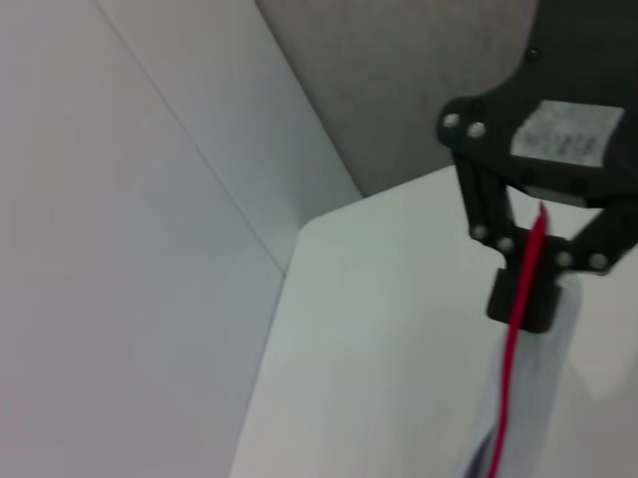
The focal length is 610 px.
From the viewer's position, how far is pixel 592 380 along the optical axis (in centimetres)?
41.3

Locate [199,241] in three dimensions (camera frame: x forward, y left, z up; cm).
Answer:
(57.8, 10.7, 0.0)

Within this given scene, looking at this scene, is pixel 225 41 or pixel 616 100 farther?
pixel 225 41

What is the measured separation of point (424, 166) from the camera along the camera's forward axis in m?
1.010

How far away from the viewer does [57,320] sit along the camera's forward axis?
40.3 centimetres

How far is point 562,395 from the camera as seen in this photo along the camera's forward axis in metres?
0.416

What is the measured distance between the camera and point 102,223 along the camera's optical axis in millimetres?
464

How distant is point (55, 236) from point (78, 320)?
6.0 centimetres

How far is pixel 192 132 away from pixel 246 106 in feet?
0.479

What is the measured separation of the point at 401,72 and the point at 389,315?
0.473 meters

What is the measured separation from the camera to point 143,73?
56.1cm

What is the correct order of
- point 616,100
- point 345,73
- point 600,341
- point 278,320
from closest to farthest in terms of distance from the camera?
1. point 616,100
2. point 600,341
3. point 278,320
4. point 345,73

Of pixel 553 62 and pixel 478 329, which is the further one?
pixel 478 329

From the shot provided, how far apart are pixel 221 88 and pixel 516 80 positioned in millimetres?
599

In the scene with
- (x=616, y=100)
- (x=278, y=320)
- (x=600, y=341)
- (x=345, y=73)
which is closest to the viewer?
(x=616, y=100)

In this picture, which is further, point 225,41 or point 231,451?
point 225,41

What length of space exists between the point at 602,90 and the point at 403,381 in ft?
1.338

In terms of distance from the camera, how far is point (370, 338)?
56.7cm

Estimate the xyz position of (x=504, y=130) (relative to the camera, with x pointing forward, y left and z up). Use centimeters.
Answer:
(13.0, -4.1, 2.4)

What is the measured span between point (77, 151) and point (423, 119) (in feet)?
2.043

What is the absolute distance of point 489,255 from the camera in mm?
571

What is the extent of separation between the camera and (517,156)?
5.07 inches

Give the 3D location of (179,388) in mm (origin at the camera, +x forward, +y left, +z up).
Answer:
(498, 108, -121)
